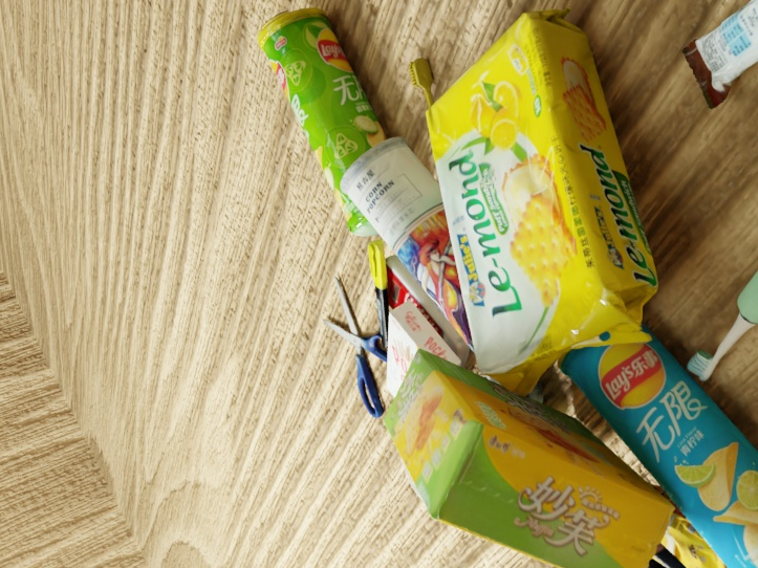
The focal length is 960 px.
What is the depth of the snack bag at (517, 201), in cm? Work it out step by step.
Edges: (524, 13), (623, 344)
True size parallel to the image plane ≈ 24.3 cm
Size in pixels = √((623 − 524)² + (344 − 13)²) = 345 px
Distance from the camera = focal length × true size / size in pixels = 960 × 24.3 / 345 = 67.6 cm
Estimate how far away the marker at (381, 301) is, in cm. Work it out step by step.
Edges: (370, 242), (385, 346)
True size parallel to the image plane ≈ 10.7 cm
Size in pixels = √((385 − 370)² + (346 − 242)²) = 105 px
Distance from the camera = focal length × true size / size in pixels = 960 × 10.7 / 105 = 97.8 cm
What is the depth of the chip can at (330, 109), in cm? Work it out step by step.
Edges: (269, 20), (374, 236)
True size parallel to the image plane ≈ 22.8 cm
Size in pixels = √((374 − 269)² + (236 − 20)²) = 240 px
Distance from the camera = focal length × true size / size in pixels = 960 × 22.8 / 240 = 91.2 cm
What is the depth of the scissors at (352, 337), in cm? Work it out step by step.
Edges: (336, 278), (379, 417)
True size parallel to the image plane ≈ 16.5 cm
Size in pixels = √((379 − 336)² + (417 − 278)²) = 145 px
Distance from the camera = focal length × true size / size in pixels = 960 × 16.5 / 145 = 109.2 cm
